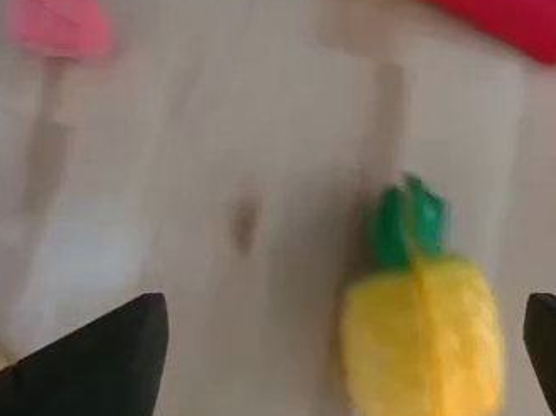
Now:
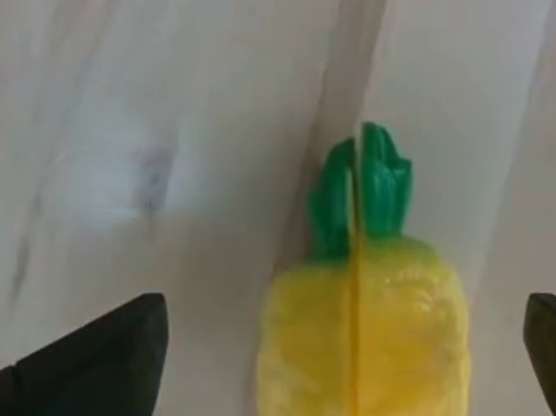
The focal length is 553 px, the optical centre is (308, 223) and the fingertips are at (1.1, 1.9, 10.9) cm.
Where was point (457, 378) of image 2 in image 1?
[497, 346]
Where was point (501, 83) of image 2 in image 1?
[491, 143]
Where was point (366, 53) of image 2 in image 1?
[394, 123]
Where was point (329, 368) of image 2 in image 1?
[410, 341]
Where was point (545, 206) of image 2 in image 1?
[532, 231]
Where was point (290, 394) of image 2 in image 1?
[379, 367]
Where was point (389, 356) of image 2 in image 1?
[452, 331]
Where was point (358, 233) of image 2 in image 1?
[415, 247]
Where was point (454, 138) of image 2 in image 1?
[464, 183]
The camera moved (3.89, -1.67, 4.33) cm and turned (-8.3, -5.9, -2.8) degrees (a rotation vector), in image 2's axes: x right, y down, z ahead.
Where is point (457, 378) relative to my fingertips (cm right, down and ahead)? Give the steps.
Same point in image 1: (497, 346)
Lens distortion: small
Corrected for the turn = (497, 346) rotated by (8.3, 5.9, 2.8) degrees = (553, 278)
Disparity in y = 278 - 378 = -100 px
Pixels from centre = 278 - 223 = 55 px
Depth = (focal length * move down - pixels from centre * move ahead) / disparity = (553 * (-1.67) - 55 * 4.33) / (-100) = (-923.51 - 238.15) / (-100) = -1161.66 / (-100) = 11.6 cm
Right of the camera = (x - centre x) * depth / focal length = (457 - 308) * 11.6 / 553 = 3.1 cm
Down from the camera = (y - centre y) * depth / focal length = (378 - 223) * 11.6 / 553 = 3.3 cm
From the fingertips = (right, down, depth) - fingertips = (3.1, 3.3, 11.6) - (1.1, 1.9, 10.9) = (2.0, 1.4, 0.7) cm
Is that point where the fingertips would close? maybe
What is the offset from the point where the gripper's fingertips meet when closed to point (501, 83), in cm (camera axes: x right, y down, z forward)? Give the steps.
Same point in image 1: (491, 143)
Lens distortion: small
Corrected for the turn = (491, 143) rotated by (8.3, 5.9, 2.8) degrees = (570, 65)
Disparity in x = 570 - 501 = 69 px
Pixels from centre = 570 - 308 = 262 px
Depth = (focal length * move right - pixels from centre * move ahead) / disparity = (553 * 3.89 - 262 * 4.33) / 69 = (2151.17 - 1134.46) / 69 = 1016.71 / 69 = 14.7 cm
Right of the camera = (x - centre x) * depth / focal length = (501 - 308) * 14.7 / 553 = 5.1 cm
Down from the camera = (y - centre y) * depth / focal length = (83 - 223) * 14.7 / 553 = -3.7 cm
From the fingertips = (right, down, depth) - fingertips = (5.1, -3.7, 14.7) - (1.1, 1.9, 10.9) = (4.0, -5.6, 3.8) cm
Is that point where the fingertips would close? no
